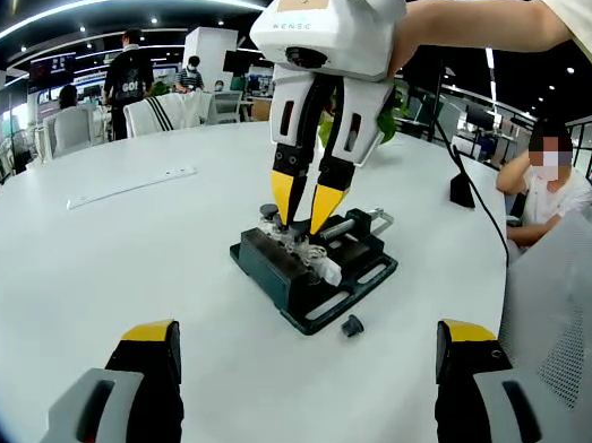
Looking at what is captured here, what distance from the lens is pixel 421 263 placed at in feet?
0.920

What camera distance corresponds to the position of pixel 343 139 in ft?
0.515

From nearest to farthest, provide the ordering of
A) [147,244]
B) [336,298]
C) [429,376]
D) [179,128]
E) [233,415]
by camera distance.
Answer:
1. [233,415]
2. [429,376]
3. [336,298]
4. [147,244]
5. [179,128]

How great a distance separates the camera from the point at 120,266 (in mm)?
218

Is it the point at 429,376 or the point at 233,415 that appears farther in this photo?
the point at 429,376

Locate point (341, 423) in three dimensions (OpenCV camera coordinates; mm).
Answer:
(29, 136, 116)

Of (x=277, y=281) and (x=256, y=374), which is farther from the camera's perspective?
(x=277, y=281)

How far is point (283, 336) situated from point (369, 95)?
0.192 meters

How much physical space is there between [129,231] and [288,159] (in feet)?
0.836

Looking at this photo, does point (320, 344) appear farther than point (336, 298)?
No

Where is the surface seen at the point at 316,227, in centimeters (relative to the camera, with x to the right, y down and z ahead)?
(1.7, 0.5, 19.3)

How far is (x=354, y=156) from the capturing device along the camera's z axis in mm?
158

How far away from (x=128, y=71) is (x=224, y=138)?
1.821 meters

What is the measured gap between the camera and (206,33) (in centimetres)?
368.7

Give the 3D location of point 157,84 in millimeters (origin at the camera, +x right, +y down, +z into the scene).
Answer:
(-1796, -1767, 2328)

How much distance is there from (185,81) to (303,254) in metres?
3.842

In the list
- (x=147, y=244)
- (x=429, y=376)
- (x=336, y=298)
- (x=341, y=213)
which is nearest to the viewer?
(x=429, y=376)

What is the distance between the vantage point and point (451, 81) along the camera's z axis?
4071mm

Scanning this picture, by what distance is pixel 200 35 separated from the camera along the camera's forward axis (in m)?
3.630

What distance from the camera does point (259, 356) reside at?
0.161 m

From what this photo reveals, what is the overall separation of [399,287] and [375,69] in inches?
8.57

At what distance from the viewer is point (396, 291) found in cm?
23.5

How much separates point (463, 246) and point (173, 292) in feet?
1.365
